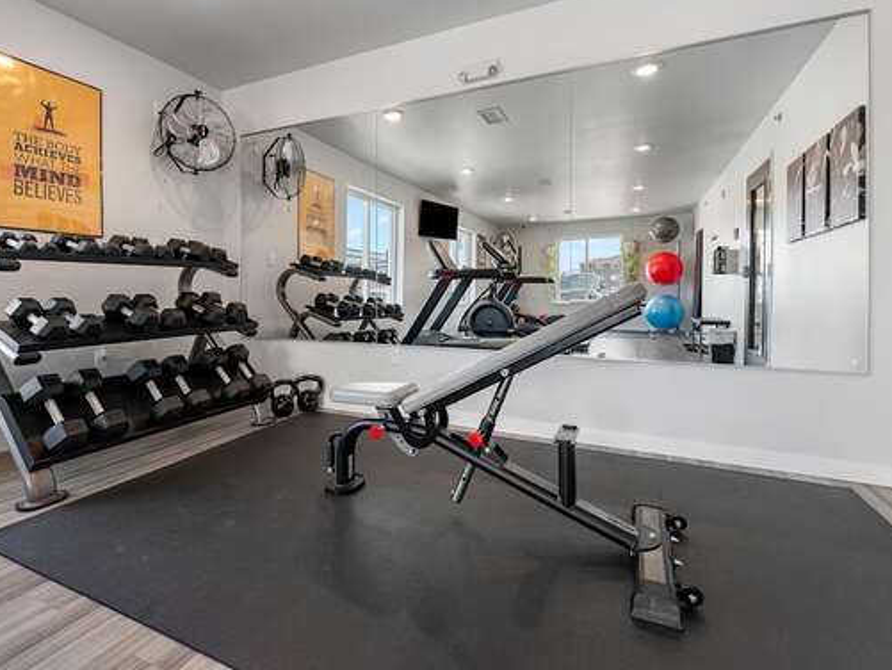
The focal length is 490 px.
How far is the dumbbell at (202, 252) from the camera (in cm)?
315.9
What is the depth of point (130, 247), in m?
2.840
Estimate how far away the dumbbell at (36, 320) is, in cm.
238.1
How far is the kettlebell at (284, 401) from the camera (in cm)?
371.8
